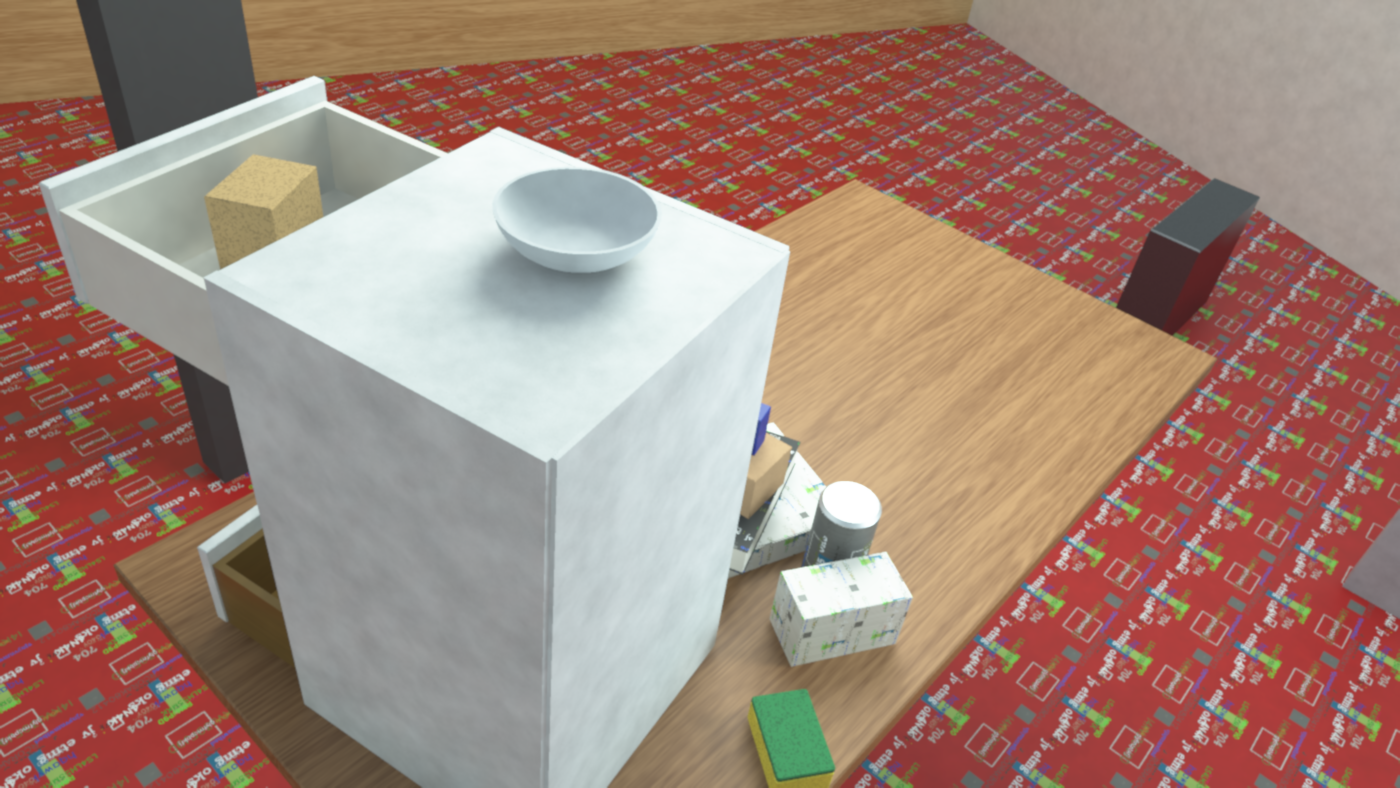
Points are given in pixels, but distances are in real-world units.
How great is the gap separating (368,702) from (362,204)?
42.4cm

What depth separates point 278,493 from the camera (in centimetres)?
77.5

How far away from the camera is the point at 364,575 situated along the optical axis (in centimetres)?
76.9

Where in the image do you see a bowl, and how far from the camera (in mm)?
(576, 218), 764 mm

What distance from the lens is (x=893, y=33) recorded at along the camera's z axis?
16.222 feet

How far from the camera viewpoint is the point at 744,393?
817 mm

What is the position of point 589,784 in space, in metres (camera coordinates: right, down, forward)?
(-0.094, 0.334, 0.896)

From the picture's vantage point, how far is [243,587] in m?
0.957

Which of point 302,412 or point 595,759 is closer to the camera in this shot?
point 302,412

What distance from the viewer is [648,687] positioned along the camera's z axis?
929mm

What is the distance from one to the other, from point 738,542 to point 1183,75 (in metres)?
3.825

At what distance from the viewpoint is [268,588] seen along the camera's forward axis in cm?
104.3

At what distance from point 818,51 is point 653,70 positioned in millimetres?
824

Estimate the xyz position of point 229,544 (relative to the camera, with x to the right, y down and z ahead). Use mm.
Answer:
(-440, 141, 978)

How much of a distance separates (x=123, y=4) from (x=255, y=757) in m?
1.299

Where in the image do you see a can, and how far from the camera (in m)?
(842,524), 1.064 m

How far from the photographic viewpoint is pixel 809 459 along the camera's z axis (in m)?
1.308

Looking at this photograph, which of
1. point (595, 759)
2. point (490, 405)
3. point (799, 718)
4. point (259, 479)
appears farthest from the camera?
point (799, 718)

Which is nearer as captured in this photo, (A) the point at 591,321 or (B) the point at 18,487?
(A) the point at 591,321
